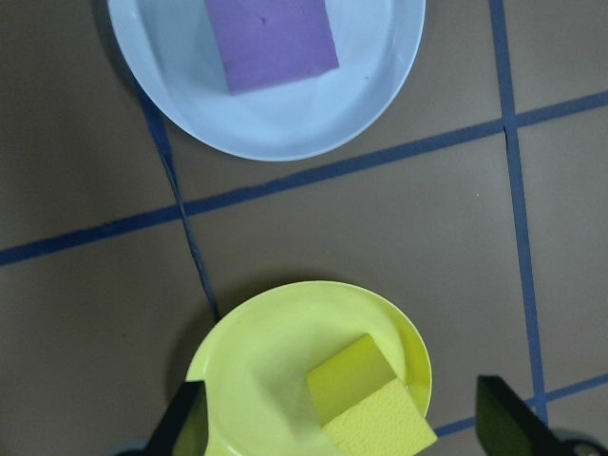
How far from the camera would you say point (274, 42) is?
0.729 ft

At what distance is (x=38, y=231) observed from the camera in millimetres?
288

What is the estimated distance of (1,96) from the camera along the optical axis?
0.872ft

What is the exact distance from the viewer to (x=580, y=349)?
0.38 meters

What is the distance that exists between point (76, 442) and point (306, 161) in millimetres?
269

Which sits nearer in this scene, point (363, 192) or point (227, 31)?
point (227, 31)

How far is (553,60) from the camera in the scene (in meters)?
0.31

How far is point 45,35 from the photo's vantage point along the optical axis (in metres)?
0.26

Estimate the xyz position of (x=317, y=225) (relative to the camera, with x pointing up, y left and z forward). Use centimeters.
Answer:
(0.1, -0.7, 31.8)

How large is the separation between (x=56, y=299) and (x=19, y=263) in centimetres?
3.3

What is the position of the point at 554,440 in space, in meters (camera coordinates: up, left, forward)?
(-0.053, -0.062, 0.109)

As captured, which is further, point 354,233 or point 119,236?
point 354,233

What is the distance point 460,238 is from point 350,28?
0.567 ft

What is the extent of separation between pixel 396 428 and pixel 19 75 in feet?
1.06

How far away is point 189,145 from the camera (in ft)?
0.95

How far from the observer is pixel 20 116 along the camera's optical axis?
270 mm

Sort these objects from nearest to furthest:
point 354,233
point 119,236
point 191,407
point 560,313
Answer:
point 191,407 → point 119,236 → point 354,233 → point 560,313
